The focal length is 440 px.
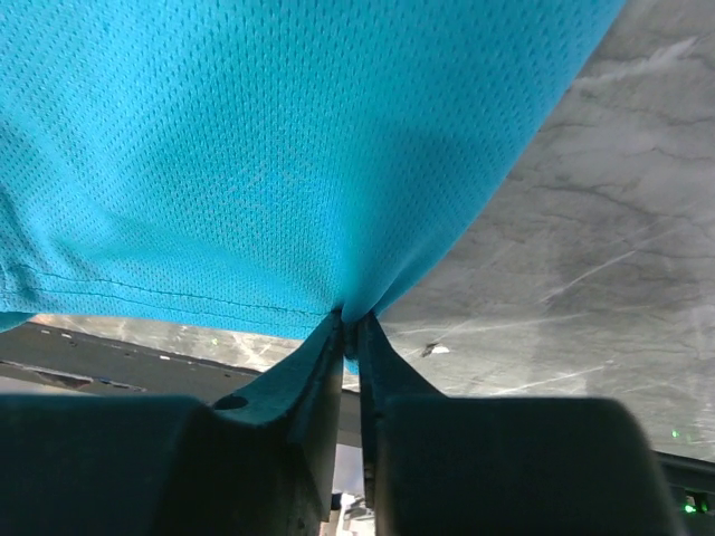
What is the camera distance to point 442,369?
0.593 feet

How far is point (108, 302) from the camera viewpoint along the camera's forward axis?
0.510ft

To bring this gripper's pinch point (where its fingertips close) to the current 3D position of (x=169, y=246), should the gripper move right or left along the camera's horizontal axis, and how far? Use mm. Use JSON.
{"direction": "left", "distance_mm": 51}

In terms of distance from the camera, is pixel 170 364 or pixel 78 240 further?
pixel 170 364

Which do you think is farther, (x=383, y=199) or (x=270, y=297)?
(x=270, y=297)

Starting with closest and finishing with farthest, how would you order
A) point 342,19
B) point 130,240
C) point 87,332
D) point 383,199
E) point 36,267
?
point 342,19 → point 383,199 → point 130,240 → point 36,267 → point 87,332

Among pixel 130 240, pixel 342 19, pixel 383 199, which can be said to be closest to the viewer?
pixel 342 19

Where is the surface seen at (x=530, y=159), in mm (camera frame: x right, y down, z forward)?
(31, -20, 84)

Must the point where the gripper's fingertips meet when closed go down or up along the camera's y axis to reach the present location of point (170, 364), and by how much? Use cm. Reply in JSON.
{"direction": "down", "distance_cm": 3.5}

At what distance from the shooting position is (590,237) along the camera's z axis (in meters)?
0.099

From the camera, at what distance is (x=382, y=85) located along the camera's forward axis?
0.074m

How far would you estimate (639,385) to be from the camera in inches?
6.38

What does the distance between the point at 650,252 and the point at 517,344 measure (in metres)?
0.060

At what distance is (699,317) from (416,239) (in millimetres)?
83

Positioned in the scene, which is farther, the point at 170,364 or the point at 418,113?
the point at 170,364

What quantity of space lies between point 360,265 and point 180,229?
0.158ft

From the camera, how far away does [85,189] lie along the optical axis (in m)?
0.109

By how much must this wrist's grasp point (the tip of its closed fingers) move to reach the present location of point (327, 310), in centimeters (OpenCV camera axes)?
(-0.7, -0.4, -0.7)

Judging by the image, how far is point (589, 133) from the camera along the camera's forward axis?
7.7 centimetres

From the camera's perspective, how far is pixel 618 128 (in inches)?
2.95

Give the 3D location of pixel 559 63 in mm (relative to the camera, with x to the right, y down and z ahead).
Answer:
(29, -31, 66)

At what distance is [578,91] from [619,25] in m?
0.011

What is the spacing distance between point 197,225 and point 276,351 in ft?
0.312

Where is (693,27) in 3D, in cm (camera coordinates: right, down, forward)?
(4.5, -3.3, 6.0)

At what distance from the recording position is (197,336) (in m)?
0.196

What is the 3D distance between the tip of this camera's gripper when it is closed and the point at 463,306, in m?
0.038

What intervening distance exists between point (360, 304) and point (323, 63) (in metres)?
0.073
